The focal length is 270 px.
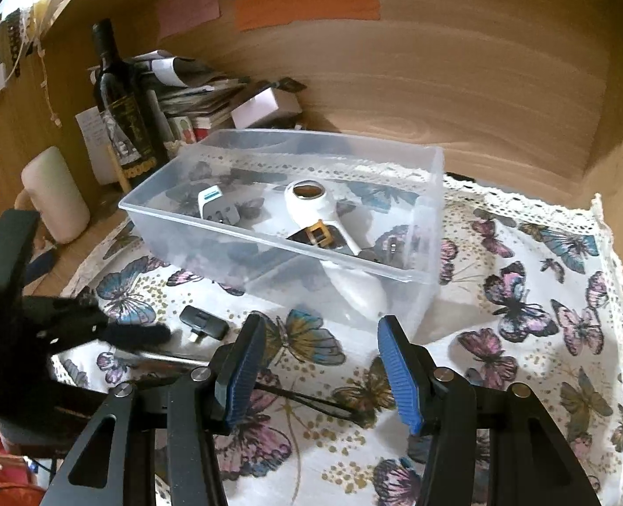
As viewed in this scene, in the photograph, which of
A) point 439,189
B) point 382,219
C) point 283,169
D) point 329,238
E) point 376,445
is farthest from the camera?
point 283,169

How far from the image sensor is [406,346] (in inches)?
3.59

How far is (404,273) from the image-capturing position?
0.403 feet

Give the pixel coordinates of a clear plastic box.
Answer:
[429, 211]

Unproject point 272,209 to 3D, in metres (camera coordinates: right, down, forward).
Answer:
(-0.042, -0.047, 0.290)

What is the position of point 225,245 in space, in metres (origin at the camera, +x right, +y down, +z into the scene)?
(-0.056, -0.005, 0.171)

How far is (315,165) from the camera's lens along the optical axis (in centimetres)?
32.7

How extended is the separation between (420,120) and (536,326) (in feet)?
0.925

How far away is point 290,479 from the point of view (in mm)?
115

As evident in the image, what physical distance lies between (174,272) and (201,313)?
6.4 centimetres

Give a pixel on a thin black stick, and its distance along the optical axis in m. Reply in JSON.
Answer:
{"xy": [310, 400], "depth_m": 0.150}

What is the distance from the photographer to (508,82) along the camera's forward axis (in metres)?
0.215

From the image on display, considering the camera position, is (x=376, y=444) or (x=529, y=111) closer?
(x=376, y=444)

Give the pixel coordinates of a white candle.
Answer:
(57, 193)

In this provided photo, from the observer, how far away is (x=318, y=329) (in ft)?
0.606

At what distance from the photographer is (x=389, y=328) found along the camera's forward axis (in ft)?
0.346

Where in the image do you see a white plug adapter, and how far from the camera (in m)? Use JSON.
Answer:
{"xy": [215, 206], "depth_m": 0.247}

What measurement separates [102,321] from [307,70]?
0.376 meters

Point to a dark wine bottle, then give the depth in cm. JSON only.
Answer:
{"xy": [123, 105], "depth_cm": 24.6}

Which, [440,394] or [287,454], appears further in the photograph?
[287,454]

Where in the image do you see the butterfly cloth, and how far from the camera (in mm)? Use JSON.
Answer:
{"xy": [526, 299], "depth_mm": 176}

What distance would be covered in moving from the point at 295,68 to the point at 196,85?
0.142 m

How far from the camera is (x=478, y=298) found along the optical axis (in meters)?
0.185
